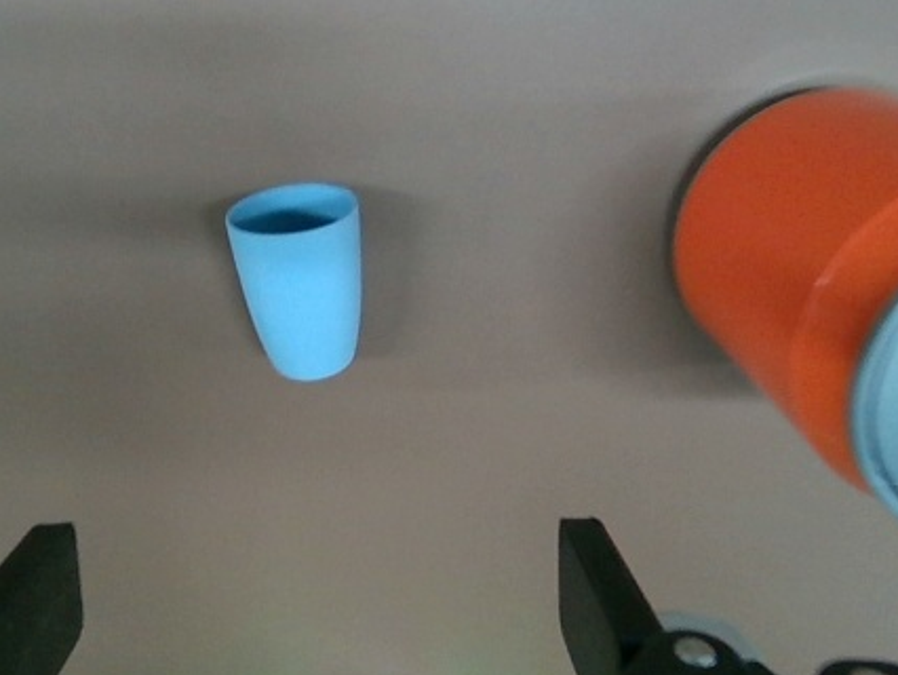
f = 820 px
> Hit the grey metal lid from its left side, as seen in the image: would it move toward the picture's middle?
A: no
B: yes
A: no
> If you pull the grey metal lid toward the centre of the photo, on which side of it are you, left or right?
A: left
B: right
A: left
